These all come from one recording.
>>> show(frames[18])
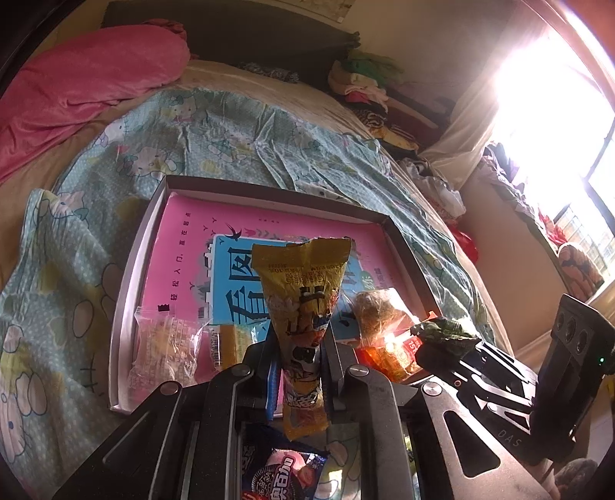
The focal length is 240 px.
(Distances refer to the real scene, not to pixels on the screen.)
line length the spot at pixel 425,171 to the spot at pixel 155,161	63.3 in
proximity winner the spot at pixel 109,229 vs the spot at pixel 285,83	The spot at pixel 109,229
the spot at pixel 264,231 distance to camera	10.1 in
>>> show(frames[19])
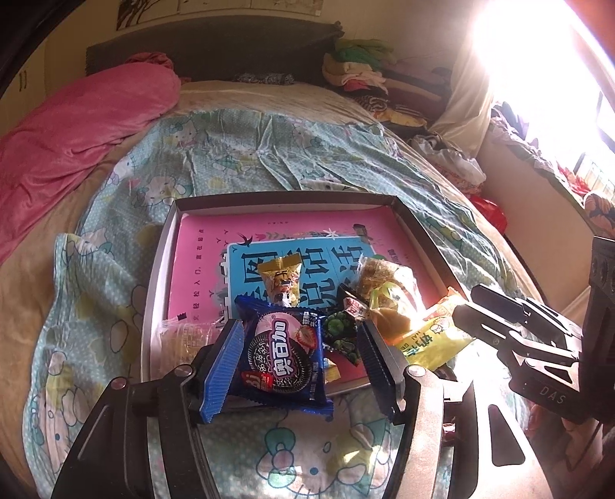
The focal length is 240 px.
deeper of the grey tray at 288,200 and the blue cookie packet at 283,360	The grey tray
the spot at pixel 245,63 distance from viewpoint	49.7 in
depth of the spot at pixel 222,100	29.4 in
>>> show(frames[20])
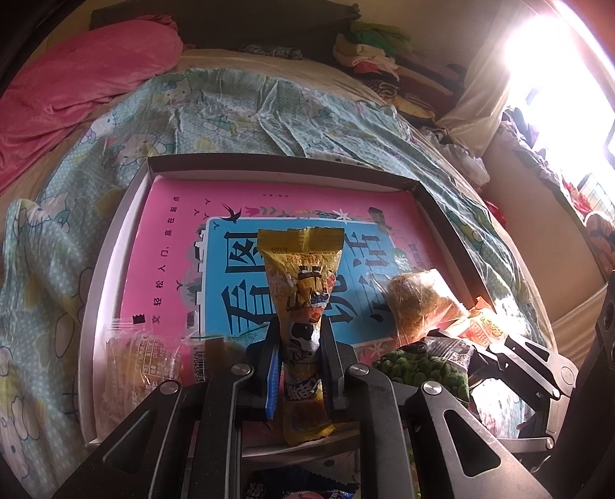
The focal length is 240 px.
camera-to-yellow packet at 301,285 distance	3.9 in
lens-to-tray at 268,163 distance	8.3 in
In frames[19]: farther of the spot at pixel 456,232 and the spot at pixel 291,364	The spot at pixel 456,232
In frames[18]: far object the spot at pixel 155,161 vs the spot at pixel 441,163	The spot at pixel 441,163
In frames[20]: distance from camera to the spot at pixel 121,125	9.9 in
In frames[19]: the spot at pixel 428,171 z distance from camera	21.1 in
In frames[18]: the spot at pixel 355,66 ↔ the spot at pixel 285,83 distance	20.3 in
